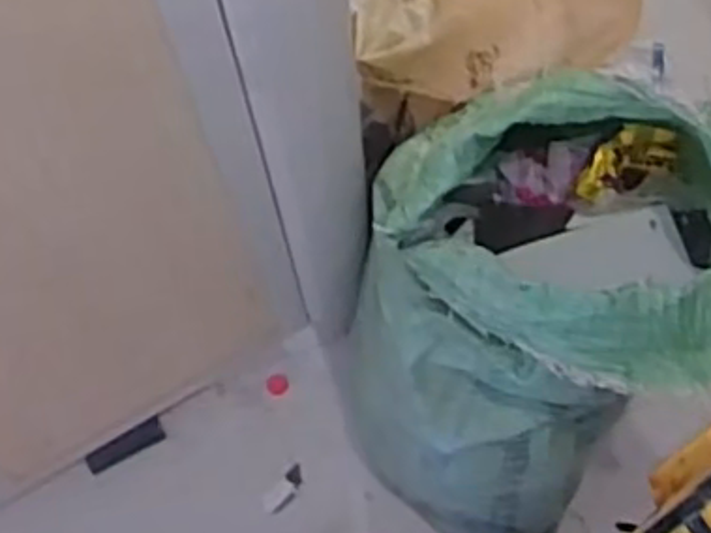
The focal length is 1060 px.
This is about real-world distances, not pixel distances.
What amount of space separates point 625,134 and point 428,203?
23.5cm

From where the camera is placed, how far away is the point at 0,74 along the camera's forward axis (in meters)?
0.777

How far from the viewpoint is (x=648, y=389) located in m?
1.034

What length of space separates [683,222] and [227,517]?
80.2cm

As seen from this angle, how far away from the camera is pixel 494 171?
4.113 feet

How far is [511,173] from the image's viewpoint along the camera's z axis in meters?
1.240

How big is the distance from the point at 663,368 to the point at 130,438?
0.867 m

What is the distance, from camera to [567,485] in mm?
1381

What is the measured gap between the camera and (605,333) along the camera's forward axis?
1027mm

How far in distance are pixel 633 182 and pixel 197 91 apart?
0.512 m

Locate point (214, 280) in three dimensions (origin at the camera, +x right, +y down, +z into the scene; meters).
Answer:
(-0.164, 0.017, 1.274)

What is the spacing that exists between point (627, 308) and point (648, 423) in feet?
1.831

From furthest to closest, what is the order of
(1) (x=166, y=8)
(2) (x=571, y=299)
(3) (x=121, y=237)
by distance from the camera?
(3) (x=121, y=237) → (2) (x=571, y=299) → (1) (x=166, y=8)

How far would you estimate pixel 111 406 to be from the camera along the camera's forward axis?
1469 mm

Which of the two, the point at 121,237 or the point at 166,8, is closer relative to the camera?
the point at 166,8

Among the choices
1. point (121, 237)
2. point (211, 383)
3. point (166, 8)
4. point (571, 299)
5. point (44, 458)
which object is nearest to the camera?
point (166, 8)

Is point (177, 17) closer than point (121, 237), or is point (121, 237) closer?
point (177, 17)

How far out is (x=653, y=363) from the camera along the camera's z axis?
1034 millimetres

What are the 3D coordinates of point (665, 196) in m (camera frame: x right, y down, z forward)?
(0.353, -0.081, 1.183)

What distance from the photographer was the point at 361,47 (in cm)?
126.7

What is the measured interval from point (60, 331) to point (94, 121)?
449 millimetres

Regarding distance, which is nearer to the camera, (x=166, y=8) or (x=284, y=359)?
(x=166, y=8)

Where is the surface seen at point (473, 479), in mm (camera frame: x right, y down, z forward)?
(147, 264, 1307)
